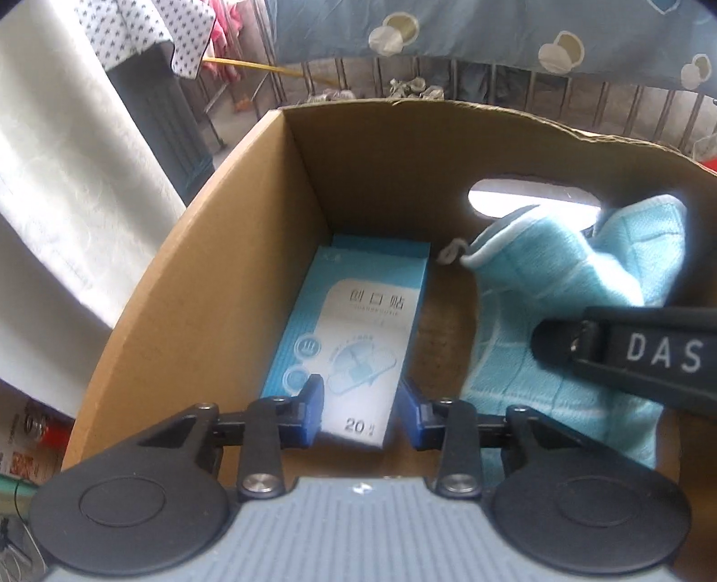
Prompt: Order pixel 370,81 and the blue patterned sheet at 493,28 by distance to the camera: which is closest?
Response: The blue patterned sheet at 493,28 is closest.

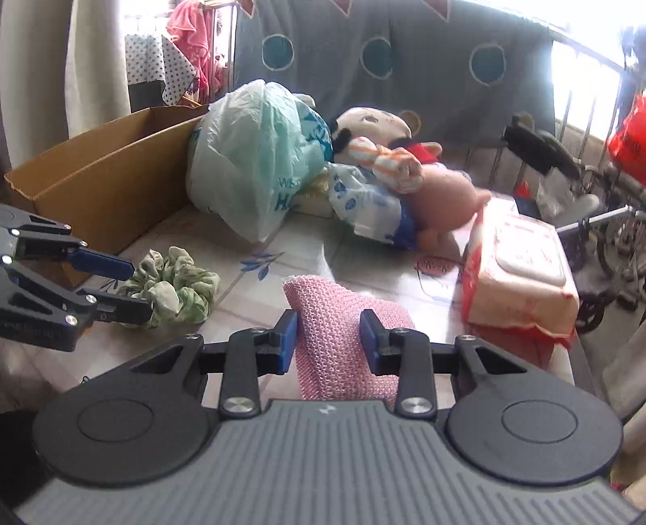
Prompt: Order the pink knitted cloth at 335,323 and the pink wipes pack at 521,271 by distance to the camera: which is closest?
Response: The pink knitted cloth is closest.

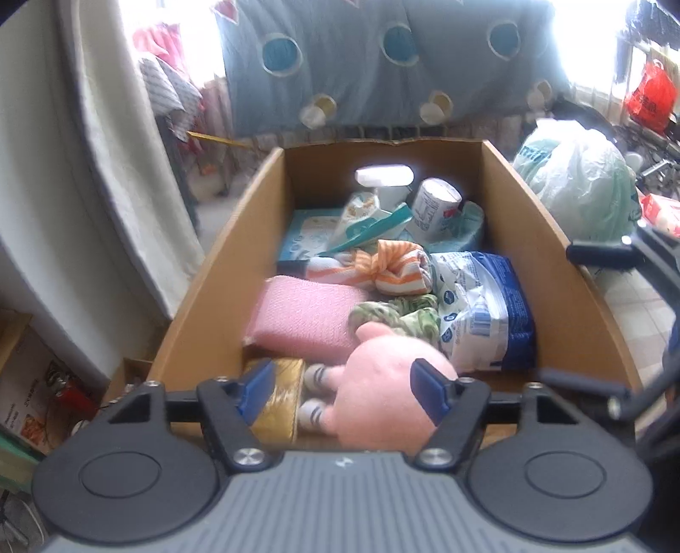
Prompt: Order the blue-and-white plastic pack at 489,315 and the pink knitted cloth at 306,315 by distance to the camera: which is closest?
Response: The blue-and-white plastic pack is closest.

